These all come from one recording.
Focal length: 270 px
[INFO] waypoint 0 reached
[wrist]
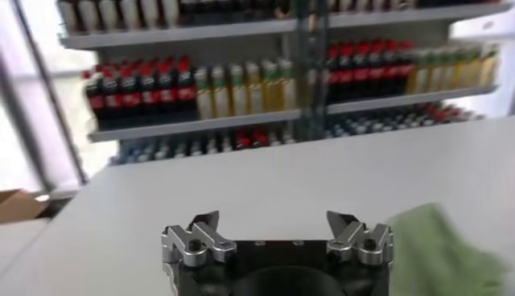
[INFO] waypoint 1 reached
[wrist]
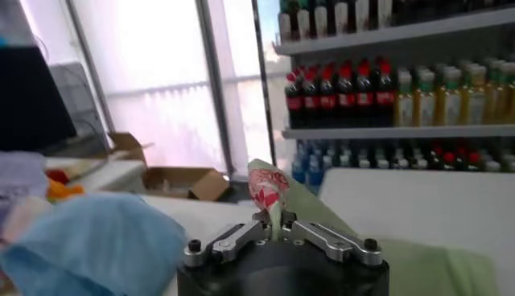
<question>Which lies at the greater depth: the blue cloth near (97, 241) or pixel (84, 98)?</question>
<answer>pixel (84, 98)</answer>
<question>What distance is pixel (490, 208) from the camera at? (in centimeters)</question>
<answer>41.8</answer>
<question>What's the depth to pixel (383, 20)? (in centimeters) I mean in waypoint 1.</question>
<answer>93.2</answer>
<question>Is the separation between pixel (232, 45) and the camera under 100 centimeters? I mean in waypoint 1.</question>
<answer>nope</answer>
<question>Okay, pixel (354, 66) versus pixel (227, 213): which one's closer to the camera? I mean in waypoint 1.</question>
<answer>pixel (227, 213)</answer>
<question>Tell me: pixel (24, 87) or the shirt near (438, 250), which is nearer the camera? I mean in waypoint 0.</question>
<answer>shirt near (438, 250)</answer>
